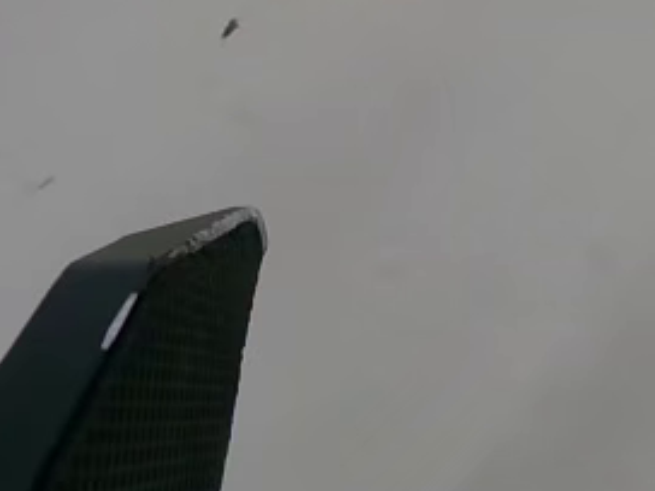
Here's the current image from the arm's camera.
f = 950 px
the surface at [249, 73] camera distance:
9.7 inches
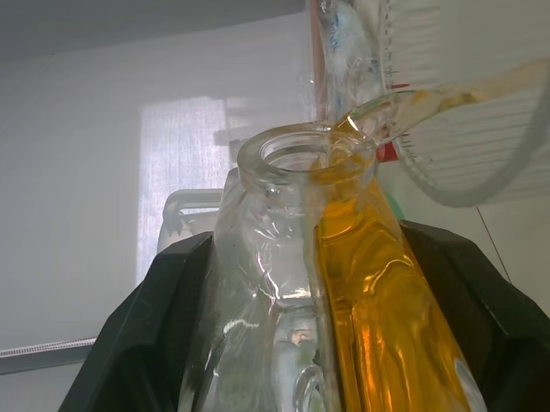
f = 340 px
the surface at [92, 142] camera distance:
31.3 inches
